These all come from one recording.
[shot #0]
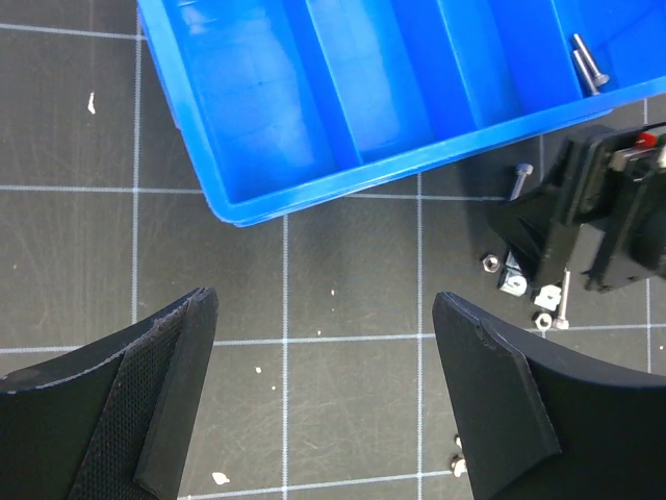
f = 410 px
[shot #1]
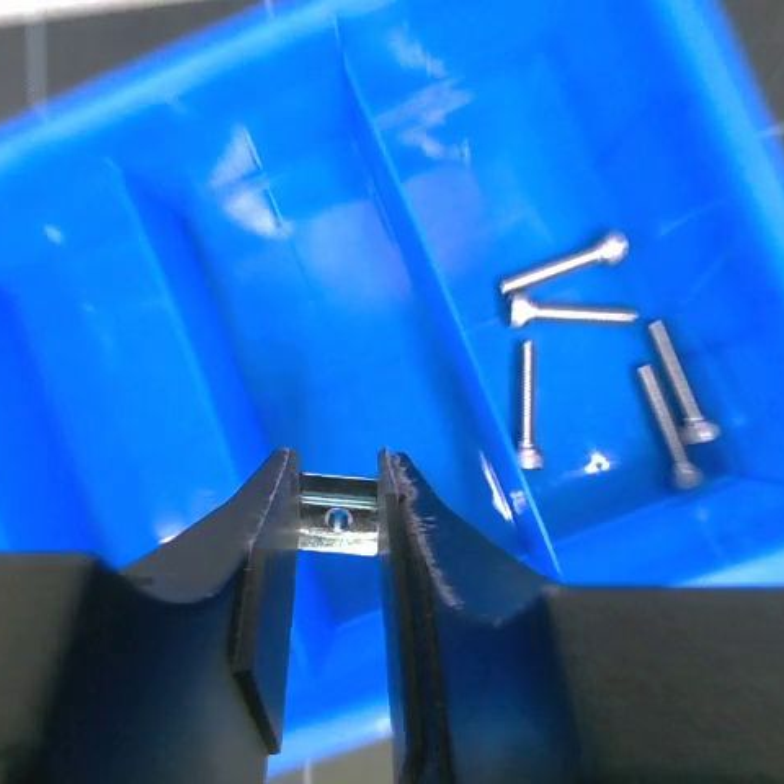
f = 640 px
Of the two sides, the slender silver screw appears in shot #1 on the right.
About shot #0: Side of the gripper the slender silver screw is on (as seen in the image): right
